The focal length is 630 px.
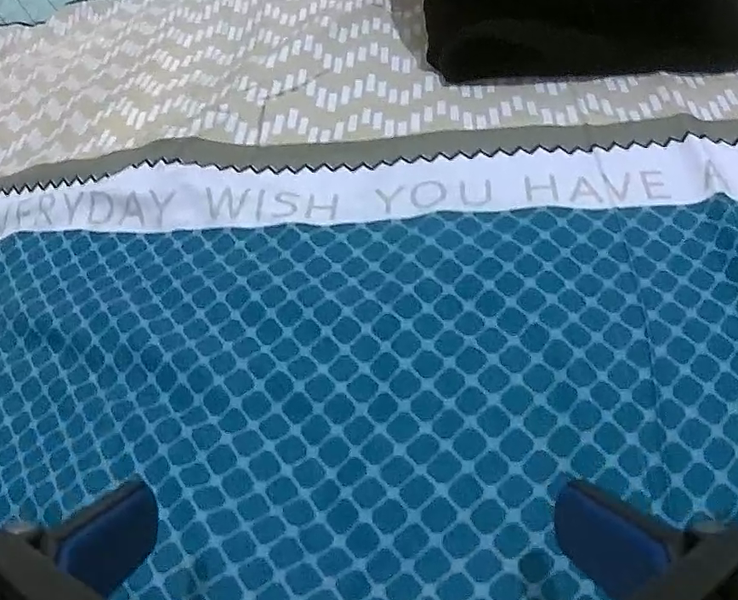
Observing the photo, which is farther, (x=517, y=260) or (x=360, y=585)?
(x=517, y=260)

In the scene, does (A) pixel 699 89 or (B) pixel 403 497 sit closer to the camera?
(B) pixel 403 497

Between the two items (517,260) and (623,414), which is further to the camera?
(517,260)

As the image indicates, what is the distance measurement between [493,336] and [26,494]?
0.554 ft

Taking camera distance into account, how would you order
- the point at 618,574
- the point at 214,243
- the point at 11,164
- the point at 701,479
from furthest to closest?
the point at 11,164
the point at 214,243
the point at 701,479
the point at 618,574

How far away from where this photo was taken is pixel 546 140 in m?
0.257

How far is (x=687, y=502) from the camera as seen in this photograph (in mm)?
154

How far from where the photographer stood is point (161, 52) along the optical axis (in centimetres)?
36.2

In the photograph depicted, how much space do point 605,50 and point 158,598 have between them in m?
0.289

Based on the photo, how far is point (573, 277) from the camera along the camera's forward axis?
211 mm

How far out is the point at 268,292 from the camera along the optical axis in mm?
229

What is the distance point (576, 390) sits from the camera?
0.184m

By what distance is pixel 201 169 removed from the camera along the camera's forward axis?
0.894 feet

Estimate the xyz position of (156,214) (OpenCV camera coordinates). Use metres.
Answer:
(-0.092, -0.038, 0.264)

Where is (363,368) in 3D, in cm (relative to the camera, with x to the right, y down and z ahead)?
(-0.2, 2.2, 20.5)

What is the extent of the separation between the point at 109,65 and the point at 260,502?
320mm

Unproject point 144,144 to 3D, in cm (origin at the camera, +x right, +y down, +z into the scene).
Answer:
(-10.9, -7.7, 29.2)

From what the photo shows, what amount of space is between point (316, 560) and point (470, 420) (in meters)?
0.061

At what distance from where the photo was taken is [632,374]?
0.601 ft

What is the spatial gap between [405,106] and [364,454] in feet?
0.569

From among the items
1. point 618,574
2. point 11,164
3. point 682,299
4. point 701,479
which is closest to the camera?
point 618,574

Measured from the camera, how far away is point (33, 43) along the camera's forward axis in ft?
1.430

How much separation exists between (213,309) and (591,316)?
0.133 m
